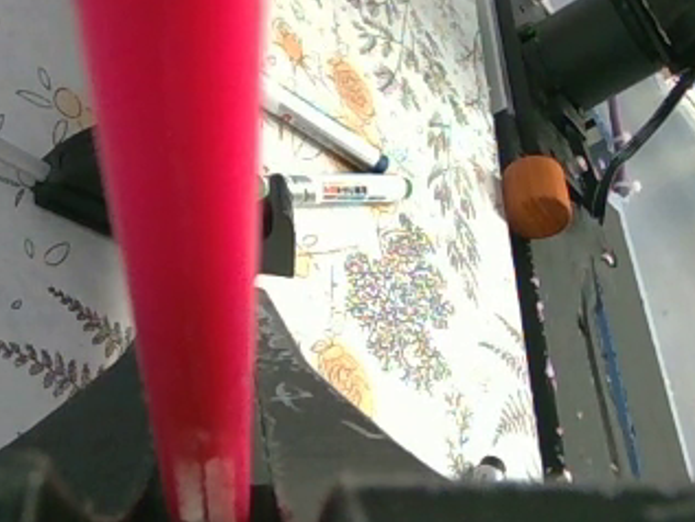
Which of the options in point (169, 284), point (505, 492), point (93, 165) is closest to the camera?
point (505, 492)

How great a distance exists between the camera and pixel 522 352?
0.41 metres

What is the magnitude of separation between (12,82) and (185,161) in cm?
19.8

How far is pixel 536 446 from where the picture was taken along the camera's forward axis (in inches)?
14.94

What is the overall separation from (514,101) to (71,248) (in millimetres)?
362

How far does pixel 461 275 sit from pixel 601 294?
0.15 meters

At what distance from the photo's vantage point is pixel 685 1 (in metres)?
0.52

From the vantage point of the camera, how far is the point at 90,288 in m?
0.22

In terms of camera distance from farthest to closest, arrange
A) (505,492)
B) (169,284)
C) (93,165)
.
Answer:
(93,165)
(169,284)
(505,492)

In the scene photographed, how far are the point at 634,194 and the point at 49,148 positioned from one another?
512 millimetres

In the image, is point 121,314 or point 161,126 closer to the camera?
point 161,126

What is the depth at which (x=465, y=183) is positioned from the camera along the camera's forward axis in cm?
44.5

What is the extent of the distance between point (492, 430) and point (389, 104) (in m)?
0.15

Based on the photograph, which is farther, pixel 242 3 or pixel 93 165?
pixel 93 165

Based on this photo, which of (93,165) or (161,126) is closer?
(161,126)

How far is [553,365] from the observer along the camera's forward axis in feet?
1.39

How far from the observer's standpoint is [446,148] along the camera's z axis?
0.44 m

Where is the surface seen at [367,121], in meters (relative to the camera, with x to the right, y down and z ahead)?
(0.007, -0.058, 0.391)

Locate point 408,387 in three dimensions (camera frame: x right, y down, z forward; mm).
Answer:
(19, 42, 323)

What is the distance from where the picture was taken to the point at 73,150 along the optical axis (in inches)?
9.14

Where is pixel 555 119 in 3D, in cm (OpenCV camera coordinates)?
(11.9, -8.3, 56.4)

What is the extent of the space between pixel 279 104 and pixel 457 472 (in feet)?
0.45

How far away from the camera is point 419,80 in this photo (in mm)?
456
